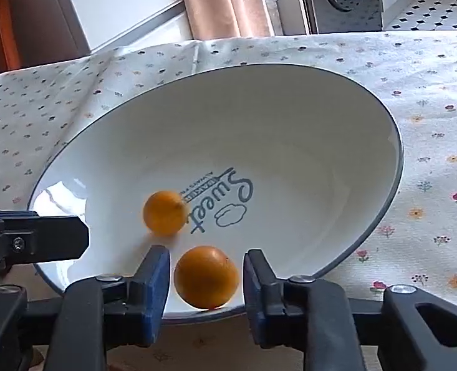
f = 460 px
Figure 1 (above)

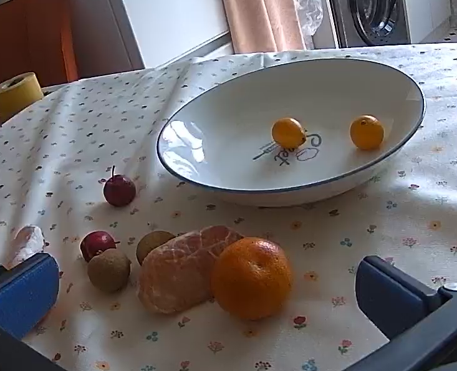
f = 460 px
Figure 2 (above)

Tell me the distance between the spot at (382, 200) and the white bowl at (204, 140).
16.1 cm
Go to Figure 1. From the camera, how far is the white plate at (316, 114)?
27.7 cm
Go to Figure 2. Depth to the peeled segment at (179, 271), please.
25.7 cm
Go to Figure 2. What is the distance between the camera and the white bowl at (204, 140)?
38.7 cm
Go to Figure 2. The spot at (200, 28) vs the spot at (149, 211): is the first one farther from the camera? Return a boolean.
True
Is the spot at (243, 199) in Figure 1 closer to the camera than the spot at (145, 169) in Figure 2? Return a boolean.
True
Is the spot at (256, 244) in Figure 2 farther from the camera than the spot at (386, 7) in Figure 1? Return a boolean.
False
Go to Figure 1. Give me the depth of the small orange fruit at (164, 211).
24.4 cm
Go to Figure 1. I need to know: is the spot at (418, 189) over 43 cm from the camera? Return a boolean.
False
